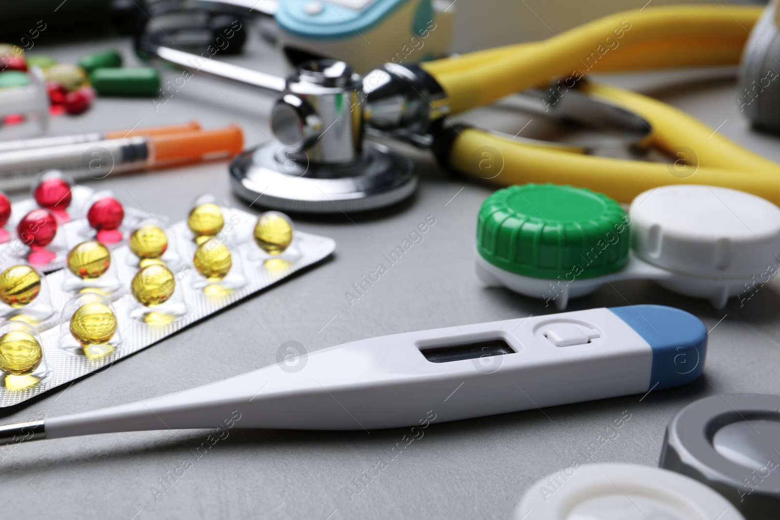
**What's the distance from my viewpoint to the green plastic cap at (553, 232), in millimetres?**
207

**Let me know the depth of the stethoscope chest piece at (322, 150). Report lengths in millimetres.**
253

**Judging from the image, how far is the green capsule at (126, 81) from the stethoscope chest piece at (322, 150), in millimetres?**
93

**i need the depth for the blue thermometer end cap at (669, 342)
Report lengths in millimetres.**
190

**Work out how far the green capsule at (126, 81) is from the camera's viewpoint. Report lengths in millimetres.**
319

